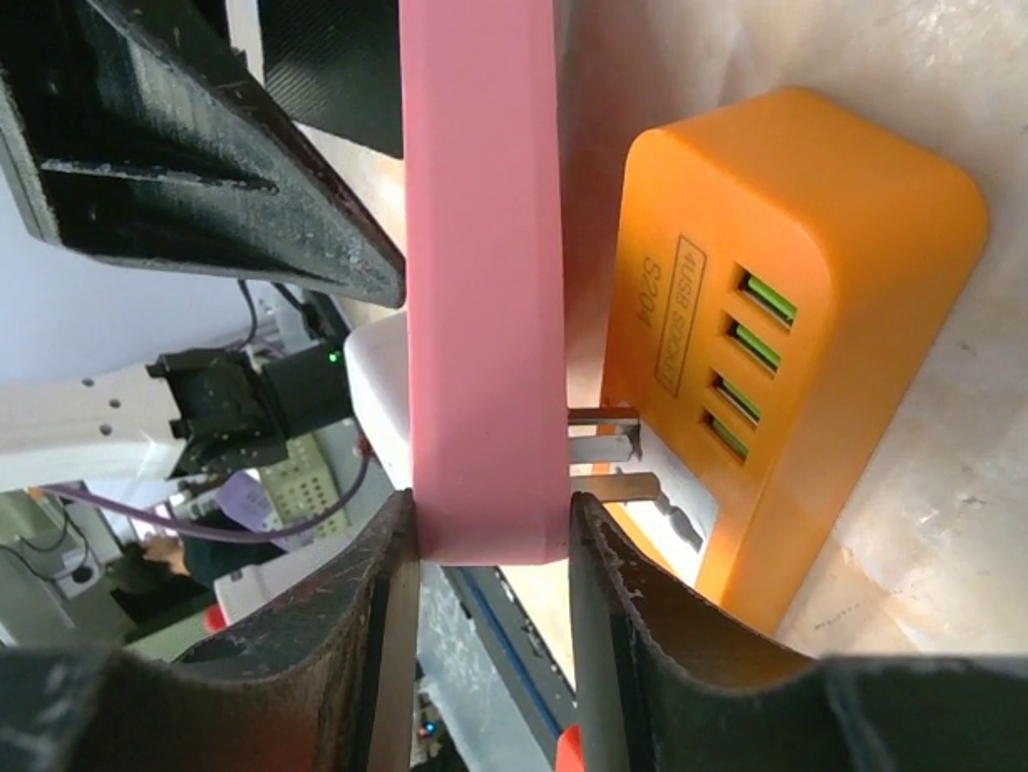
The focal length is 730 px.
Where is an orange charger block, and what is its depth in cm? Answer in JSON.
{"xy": [804, 226], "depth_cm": 9.6}
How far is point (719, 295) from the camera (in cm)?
11.6
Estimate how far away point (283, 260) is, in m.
0.170
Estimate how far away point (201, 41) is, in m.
0.139
